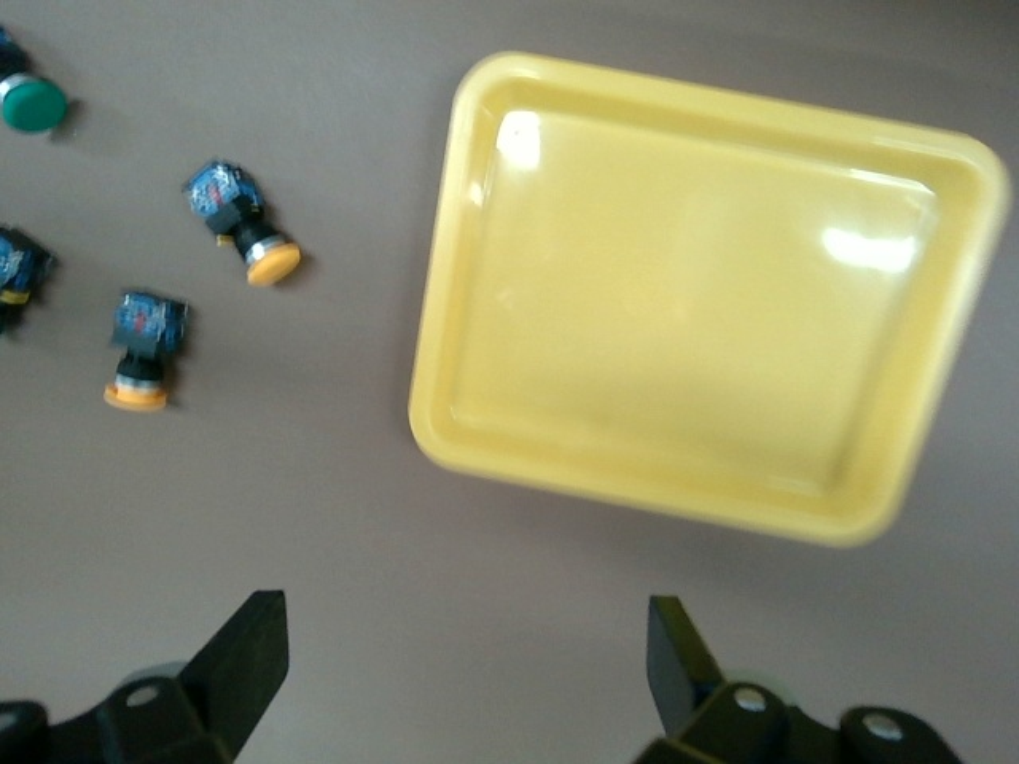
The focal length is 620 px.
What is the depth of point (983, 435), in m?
0.422
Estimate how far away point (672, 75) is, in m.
0.384
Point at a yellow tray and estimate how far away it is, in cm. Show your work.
Location: (702, 293)
Edge pixels: (433, 251), (954, 350)
Apparent span = √((954 - 433)² + (350 - 251)²) = 530 px
Actual span ≈ 33.7 cm
Distance from the camera = focal length × actual span / apparent span = 620 × 33.7 / 530 = 39.4 cm
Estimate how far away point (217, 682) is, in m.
0.114
